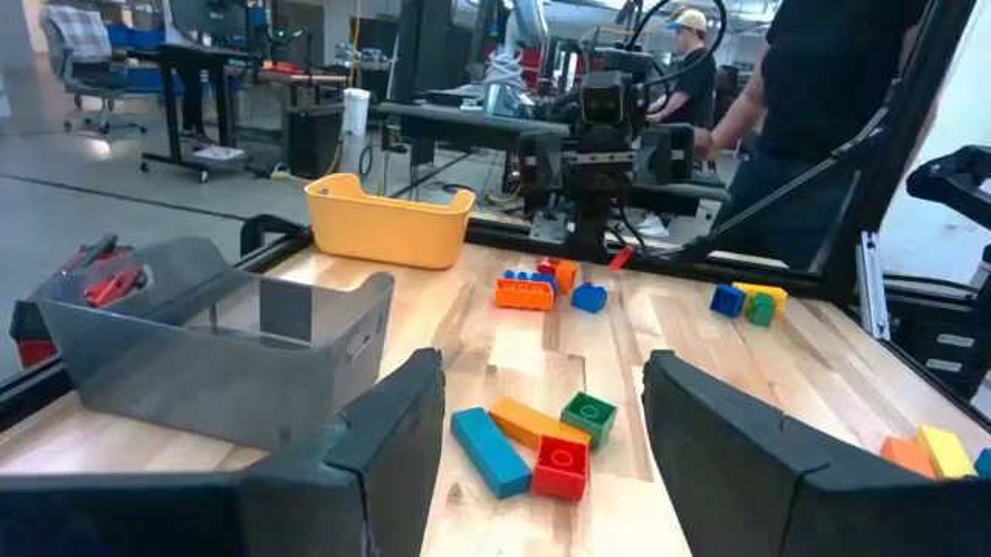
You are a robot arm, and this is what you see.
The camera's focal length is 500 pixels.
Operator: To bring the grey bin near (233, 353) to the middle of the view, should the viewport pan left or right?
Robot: left
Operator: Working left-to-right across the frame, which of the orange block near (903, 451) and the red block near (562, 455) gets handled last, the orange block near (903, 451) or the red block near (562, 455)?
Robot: the orange block
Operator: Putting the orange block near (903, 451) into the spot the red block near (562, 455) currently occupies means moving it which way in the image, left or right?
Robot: left
